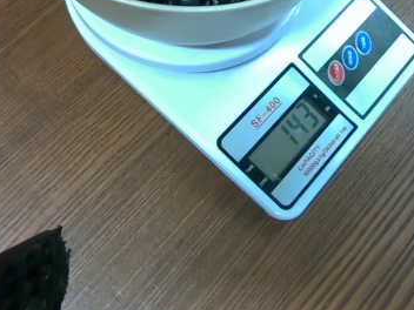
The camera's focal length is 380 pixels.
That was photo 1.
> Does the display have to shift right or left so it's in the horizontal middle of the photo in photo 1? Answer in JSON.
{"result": "left"}
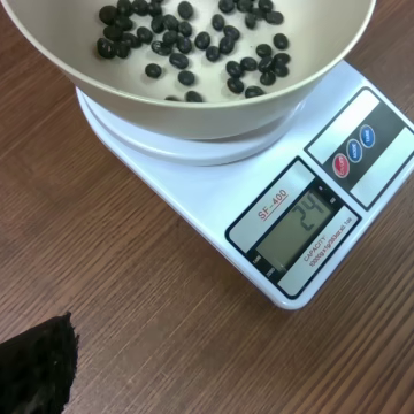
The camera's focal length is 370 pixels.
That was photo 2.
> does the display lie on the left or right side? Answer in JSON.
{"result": "right"}
